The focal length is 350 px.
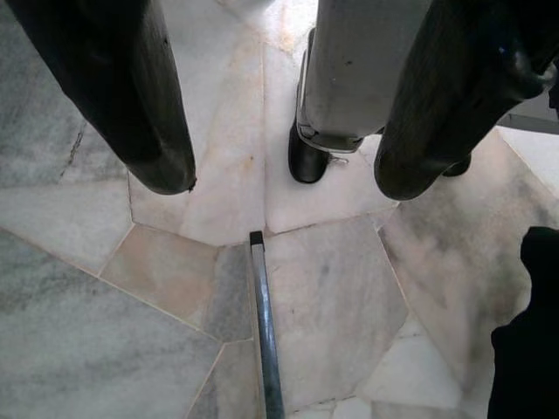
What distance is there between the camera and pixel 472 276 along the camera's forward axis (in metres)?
0.618

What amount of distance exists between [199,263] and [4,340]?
348 millimetres

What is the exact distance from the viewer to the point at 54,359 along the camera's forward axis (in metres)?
0.594

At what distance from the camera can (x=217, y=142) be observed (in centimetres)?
59.2

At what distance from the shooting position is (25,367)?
59.1cm

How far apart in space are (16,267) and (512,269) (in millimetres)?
841

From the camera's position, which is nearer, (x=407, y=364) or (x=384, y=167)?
(x=384, y=167)

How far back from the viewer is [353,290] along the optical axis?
2.017 feet

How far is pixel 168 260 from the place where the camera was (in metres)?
0.608

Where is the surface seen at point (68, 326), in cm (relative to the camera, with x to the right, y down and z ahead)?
(-35.7, 20.9, 59.3)

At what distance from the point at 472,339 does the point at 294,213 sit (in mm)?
387

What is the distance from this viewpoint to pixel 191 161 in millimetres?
101

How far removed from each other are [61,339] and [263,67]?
1.869ft

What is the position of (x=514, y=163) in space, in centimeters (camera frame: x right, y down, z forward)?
(40.5, -6.8, 61.1)

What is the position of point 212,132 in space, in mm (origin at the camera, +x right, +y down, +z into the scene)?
(-113, -119, 592)

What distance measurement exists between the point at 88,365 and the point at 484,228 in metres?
0.720

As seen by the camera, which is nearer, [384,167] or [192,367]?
[384,167]

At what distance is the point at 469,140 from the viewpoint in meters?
0.068

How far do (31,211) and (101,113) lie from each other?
2.190 ft

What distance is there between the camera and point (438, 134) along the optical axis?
0.225ft
